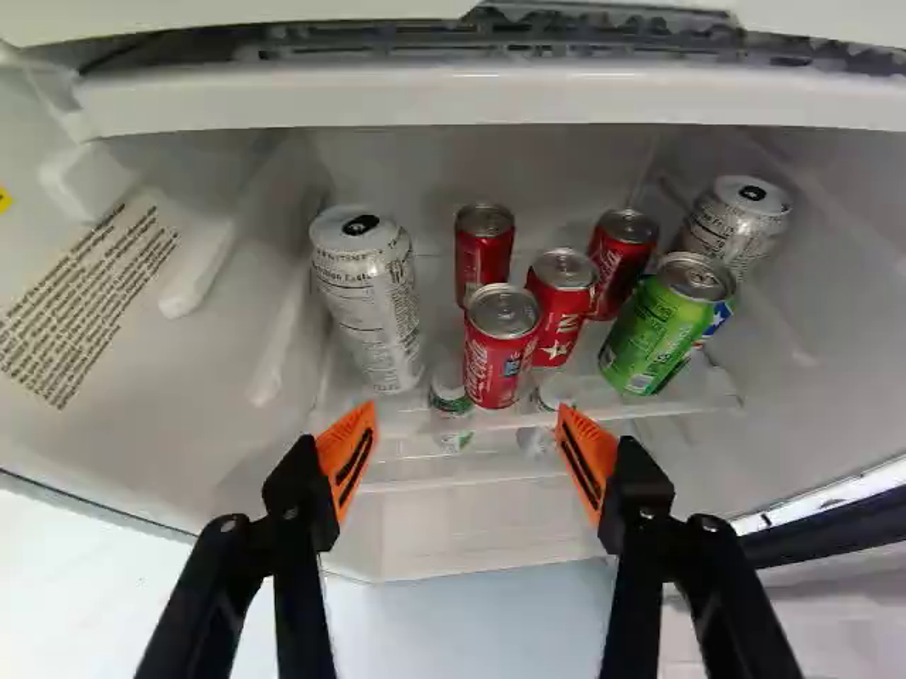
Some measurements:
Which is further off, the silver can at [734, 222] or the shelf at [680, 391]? the shelf
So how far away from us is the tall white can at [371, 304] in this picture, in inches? 8.8 in
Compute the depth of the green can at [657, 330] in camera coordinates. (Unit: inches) 9.8 in
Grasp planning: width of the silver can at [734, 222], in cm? 6.1 cm
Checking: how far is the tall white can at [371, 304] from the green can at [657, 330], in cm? 20.6 cm
